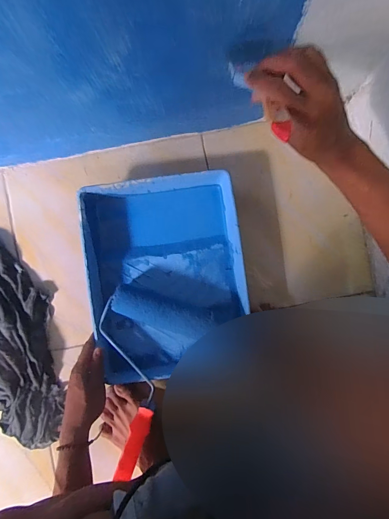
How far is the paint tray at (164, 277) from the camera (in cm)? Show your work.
Edges: (140, 180), (166, 379)
True size ≈ 36.7 cm
Size in pixels = √((166 − 140)² + (379 − 180)²) = 201 px
Focal length ≈ 300 px
Distance = focal length × true size / size in pixels = 300 × 36.7 / 201 = 54.8 cm
